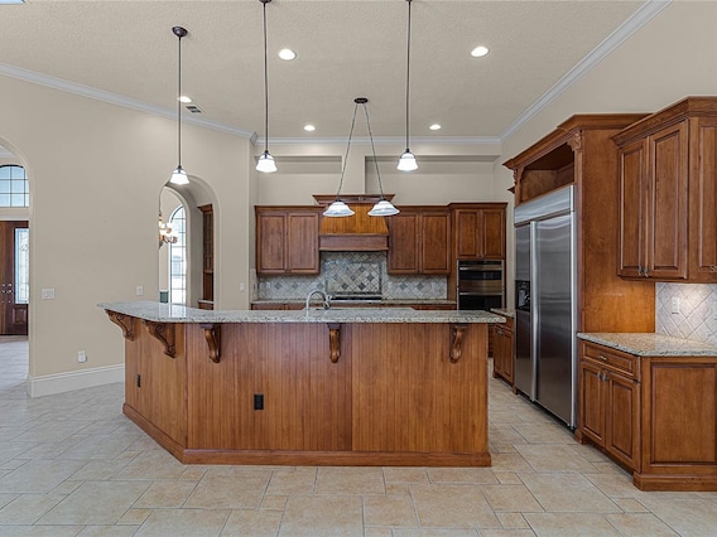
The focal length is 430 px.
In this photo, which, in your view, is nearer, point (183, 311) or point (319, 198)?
point (183, 311)

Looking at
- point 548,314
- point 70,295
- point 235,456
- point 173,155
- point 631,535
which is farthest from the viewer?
point 173,155

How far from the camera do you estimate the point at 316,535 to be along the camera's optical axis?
222 centimetres

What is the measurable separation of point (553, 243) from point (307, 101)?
330cm

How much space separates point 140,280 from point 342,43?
3674 mm

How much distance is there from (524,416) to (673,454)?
146 cm

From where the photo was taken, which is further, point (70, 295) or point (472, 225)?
point (472, 225)

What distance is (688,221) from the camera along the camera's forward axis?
106 inches

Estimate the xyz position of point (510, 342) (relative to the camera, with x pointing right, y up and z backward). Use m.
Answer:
(1.72, -0.84, -4.93)

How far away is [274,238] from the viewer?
674cm

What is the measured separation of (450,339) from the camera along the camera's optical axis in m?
3.03

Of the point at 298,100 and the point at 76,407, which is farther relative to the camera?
the point at 298,100

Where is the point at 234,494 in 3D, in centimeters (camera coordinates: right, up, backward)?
(-76, -138, -262)

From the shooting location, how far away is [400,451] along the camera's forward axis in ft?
9.93

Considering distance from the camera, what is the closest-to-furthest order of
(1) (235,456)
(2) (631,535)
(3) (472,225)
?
(2) (631,535) < (1) (235,456) < (3) (472,225)

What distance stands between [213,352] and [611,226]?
3157 millimetres

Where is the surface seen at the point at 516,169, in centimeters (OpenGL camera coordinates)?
(170, 107, -467)

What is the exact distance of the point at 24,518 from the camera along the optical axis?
2.34 meters

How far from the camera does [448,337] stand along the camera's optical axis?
3.04 metres

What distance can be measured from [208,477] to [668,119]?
3757 mm

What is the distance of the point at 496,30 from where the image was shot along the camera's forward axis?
370 centimetres

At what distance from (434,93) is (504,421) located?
11.8ft

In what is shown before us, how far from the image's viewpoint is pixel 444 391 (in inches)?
120
